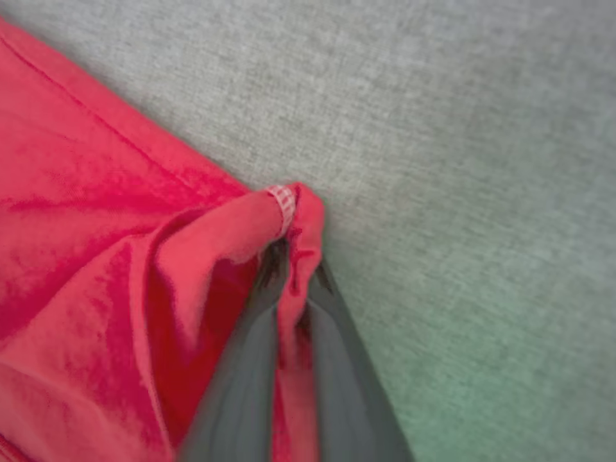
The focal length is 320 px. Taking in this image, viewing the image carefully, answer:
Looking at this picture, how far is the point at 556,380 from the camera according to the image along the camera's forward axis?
0.09 m

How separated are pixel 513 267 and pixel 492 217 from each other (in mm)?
14

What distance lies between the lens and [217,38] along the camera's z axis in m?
0.09

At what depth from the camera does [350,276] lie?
9.2cm

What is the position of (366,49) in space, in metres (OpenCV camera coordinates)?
(0.015, -0.047, 0.080)

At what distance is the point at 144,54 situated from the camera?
0.09 meters

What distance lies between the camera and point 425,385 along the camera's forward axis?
0.311ft

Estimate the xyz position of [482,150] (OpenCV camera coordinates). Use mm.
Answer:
(43, -20, 79)

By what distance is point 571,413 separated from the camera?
8.9 centimetres

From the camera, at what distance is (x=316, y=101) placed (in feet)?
0.28

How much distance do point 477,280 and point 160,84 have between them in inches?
4.22

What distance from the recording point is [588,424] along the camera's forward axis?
0.09 meters

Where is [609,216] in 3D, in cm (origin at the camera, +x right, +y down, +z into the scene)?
(7.4, -0.4, 7.7)

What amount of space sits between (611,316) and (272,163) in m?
0.10

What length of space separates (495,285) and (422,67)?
6.0cm

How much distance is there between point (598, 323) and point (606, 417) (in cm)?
3.0

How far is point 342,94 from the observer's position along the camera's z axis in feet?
0.27

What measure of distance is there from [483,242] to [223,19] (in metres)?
0.09
